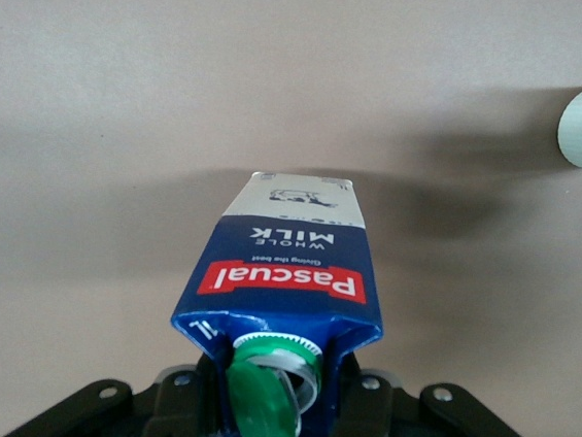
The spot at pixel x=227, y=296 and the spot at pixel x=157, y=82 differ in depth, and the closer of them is the spot at pixel x=227, y=296.
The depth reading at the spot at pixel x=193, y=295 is 129 mm.
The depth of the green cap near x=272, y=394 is 115 mm.
